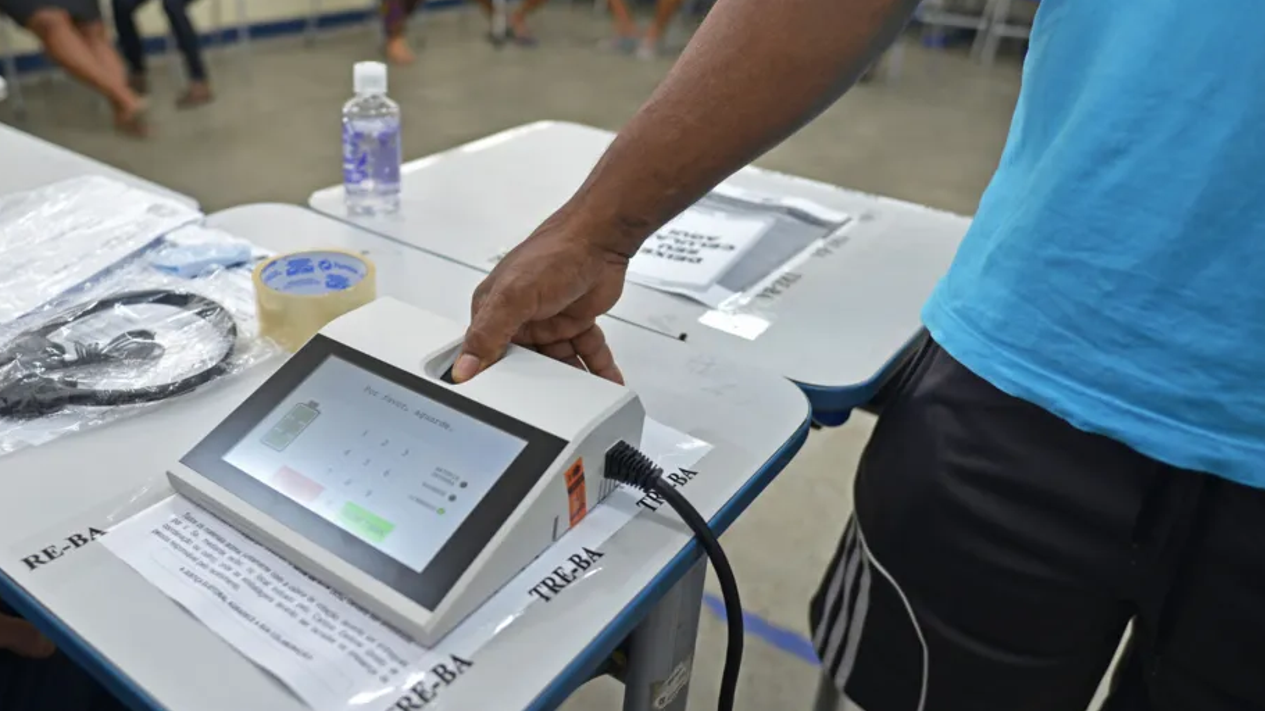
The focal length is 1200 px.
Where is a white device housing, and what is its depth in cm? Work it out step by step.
Pixel: (492, 389)
Endpoints: (263, 542), (628, 389)
Span in pixels = sqrt((628 - 263)^2 + (542 - 389)^2) = 396 px
True span ≈ 22.8 cm
Depth = focal length * true span / span in pixels = 1200 * 22.8 / 396 = 69.1 cm
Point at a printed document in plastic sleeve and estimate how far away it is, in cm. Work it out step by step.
Pixel: (338, 628)
Endpoints: (113, 551), (671, 511)
Span in pixels = sqrt((671 - 113)^2 + (551 - 511)^2) = 559 px
True span ≈ 30.4 cm
Depth = focal length * true span / span in pixels = 1200 * 30.4 / 559 = 65.3 cm
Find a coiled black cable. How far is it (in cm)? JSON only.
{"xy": [53, 364], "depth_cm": 84.4}
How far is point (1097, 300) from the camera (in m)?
0.694
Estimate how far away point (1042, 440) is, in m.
0.728
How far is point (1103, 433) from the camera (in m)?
0.704
